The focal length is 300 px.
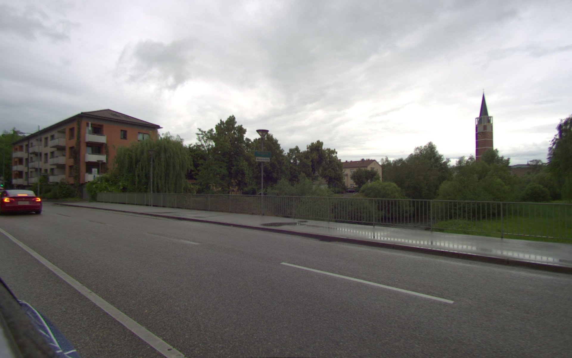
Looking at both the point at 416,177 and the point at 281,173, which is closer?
the point at 281,173

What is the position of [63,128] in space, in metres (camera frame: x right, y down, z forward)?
(-34.72, -7.72, 47.31)

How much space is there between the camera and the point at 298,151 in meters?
66.1

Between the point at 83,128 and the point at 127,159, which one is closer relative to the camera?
the point at 127,159

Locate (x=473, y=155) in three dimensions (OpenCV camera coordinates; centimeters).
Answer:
(4515, -504, 6998)

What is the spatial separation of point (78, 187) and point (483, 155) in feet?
259

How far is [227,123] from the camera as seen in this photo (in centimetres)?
4958

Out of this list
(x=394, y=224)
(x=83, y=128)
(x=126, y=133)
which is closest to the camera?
(x=394, y=224)

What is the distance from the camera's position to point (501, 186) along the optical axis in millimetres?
53095

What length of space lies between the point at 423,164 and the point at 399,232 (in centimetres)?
6839

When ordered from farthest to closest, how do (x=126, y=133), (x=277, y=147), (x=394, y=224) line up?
(x=277, y=147) → (x=126, y=133) → (x=394, y=224)

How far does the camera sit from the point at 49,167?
5114 centimetres

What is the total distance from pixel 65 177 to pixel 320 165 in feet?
168

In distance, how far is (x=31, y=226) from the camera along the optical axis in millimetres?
11656

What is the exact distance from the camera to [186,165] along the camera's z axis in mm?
39862

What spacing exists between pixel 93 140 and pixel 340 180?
5651cm

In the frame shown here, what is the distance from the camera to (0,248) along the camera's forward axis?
7238 millimetres

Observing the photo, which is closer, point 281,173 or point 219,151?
point 219,151

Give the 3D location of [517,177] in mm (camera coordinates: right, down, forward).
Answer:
(47731, -23, 60172)

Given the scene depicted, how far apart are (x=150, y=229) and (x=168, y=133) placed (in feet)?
102

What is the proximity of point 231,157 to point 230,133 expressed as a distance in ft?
12.5

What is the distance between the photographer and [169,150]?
34.5m

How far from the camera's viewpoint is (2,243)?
25.6ft
